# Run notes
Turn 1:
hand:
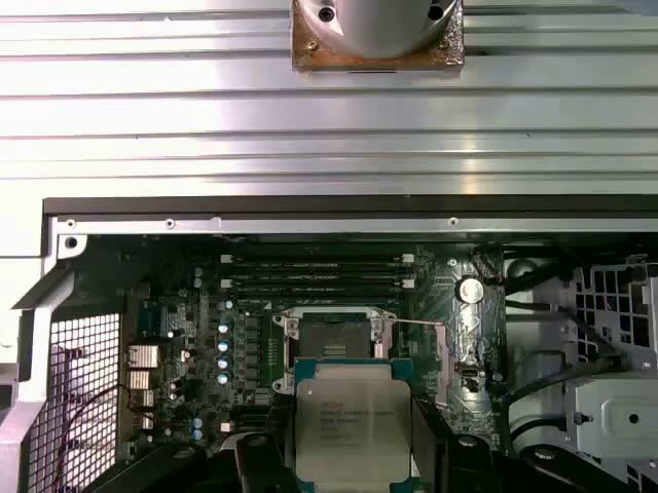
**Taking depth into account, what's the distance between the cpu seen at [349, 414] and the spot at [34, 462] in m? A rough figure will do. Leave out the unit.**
0.19

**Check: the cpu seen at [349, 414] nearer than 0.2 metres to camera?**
yes

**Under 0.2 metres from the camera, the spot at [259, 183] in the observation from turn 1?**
no

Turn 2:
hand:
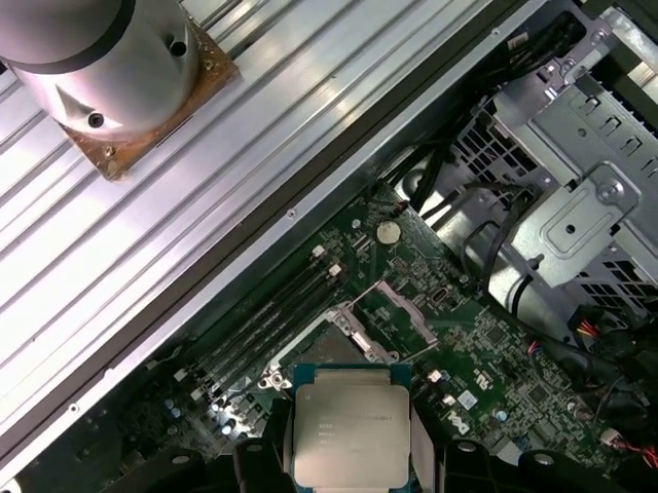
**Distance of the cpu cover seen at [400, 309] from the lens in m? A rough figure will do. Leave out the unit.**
0.34

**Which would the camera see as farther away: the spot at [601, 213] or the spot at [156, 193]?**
spot at [156, 193]

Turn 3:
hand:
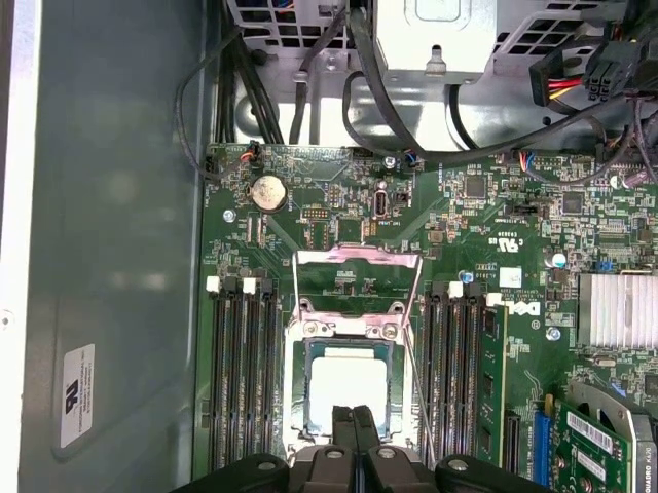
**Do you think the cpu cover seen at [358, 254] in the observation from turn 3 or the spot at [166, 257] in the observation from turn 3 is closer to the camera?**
spot at [166, 257] in the observation from turn 3

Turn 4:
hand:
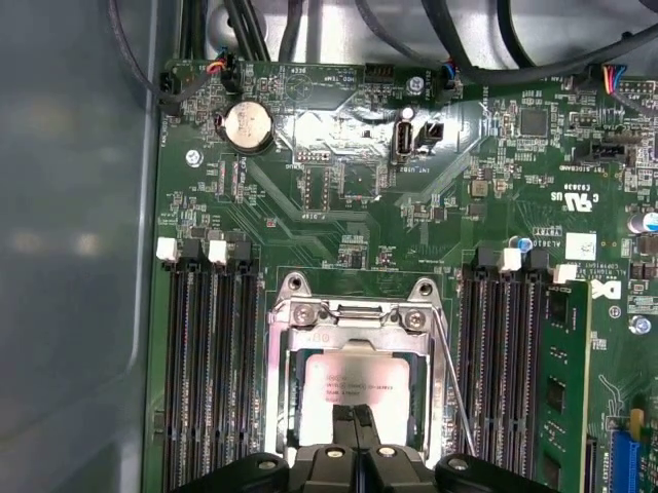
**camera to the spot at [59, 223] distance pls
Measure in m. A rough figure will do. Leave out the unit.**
0.12

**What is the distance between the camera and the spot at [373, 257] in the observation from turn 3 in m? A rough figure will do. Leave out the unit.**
0.24

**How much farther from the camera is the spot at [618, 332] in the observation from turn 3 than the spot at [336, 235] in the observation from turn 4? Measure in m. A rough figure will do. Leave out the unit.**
0.05

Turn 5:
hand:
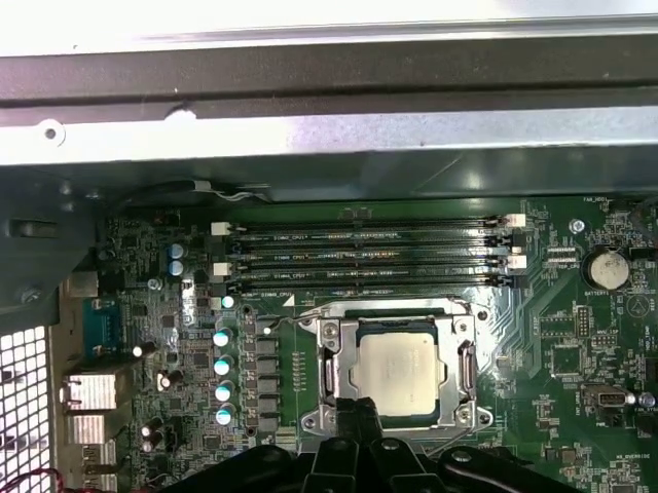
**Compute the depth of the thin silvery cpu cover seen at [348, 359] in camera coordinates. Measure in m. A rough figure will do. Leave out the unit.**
0.21

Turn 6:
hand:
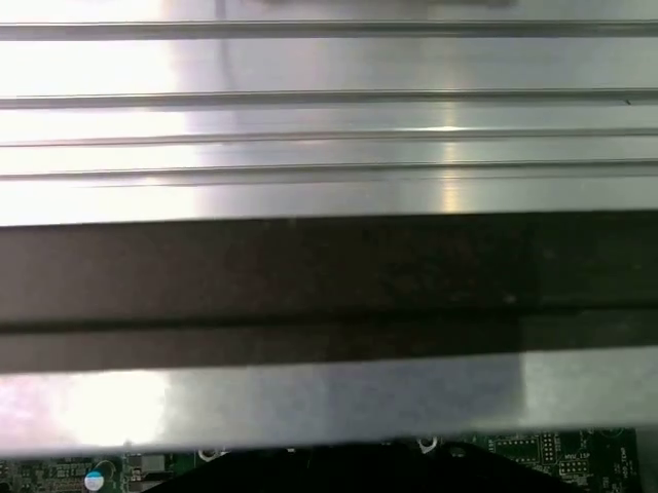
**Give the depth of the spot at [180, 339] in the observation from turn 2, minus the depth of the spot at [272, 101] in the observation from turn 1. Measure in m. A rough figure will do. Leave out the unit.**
-0.07

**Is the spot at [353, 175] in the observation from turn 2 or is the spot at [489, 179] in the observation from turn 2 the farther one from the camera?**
spot at [489, 179] in the observation from turn 2

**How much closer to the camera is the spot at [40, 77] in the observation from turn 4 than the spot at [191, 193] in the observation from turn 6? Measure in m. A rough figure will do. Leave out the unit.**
0.09

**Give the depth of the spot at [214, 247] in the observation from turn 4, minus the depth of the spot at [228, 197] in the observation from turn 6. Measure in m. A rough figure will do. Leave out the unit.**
-0.04

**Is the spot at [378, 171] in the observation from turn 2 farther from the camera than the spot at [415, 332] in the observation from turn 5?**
yes

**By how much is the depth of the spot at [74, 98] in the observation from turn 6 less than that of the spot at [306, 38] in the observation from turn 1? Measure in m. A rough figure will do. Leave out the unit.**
0.17

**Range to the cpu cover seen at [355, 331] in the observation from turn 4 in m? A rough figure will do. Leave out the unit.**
0.17

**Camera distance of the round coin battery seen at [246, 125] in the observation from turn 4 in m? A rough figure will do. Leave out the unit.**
0.17

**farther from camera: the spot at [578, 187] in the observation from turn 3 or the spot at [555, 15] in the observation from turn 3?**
spot at [578, 187] in the observation from turn 3

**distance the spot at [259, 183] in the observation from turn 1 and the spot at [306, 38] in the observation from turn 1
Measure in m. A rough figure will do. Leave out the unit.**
0.14

